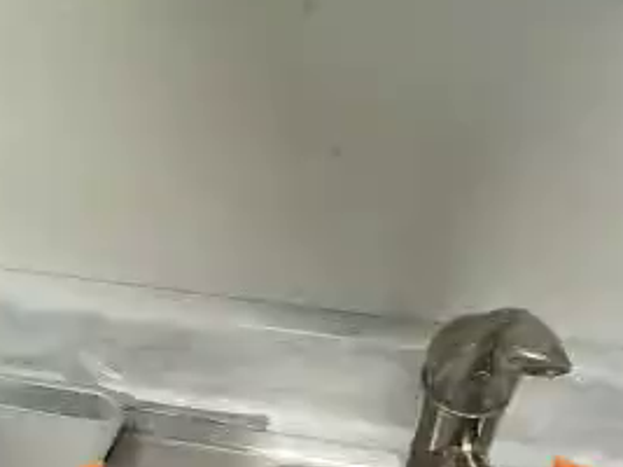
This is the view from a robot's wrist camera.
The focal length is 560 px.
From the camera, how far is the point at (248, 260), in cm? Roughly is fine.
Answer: About 38 centimetres from the camera.
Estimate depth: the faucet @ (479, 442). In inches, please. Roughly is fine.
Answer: 10 inches.
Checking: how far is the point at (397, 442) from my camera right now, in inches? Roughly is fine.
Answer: 16 inches or so.
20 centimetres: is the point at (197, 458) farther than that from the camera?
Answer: Yep.
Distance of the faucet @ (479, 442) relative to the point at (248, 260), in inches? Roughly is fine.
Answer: It comes to 8 inches.
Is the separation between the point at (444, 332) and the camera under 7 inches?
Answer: Nope.
